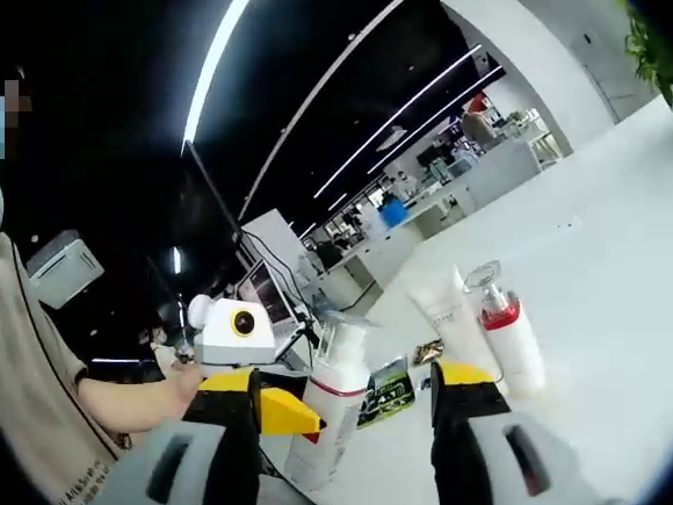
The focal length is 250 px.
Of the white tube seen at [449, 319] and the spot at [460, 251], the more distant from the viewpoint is the spot at [460, 251].
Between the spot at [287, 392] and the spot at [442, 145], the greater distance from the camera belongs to the spot at [442, 145].
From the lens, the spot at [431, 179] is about 4.9m away.
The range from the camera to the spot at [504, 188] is 1.0m.
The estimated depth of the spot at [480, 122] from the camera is 2.9m.
